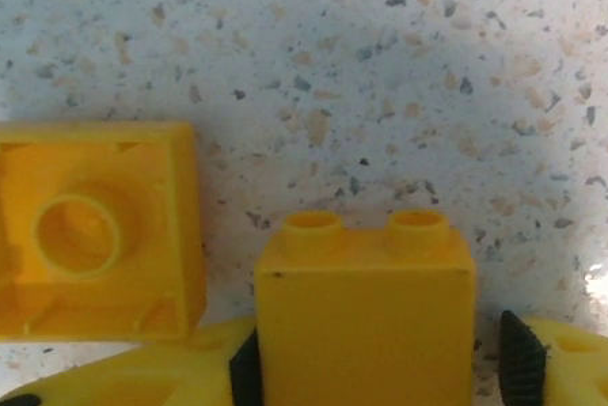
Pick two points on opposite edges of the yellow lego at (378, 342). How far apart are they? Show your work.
Physical size ≈ 3.0 cm
Opposite edges: (261, 342), (472, 342)
Size in pixels = 472 - 261 = 211 px
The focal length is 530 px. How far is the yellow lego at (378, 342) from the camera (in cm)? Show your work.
Distance from the camera = focal length · physical size / size in pixels = 530 · 3.0 / 211 = 7.5 cm
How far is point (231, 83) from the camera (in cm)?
8.3
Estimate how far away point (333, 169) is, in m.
0.086
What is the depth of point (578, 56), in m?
0.083
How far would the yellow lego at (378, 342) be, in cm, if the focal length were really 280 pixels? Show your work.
Distance from the camera = focal length · physical size / size in pixels = 280 · 3.0 / 211 = 4.0 cm
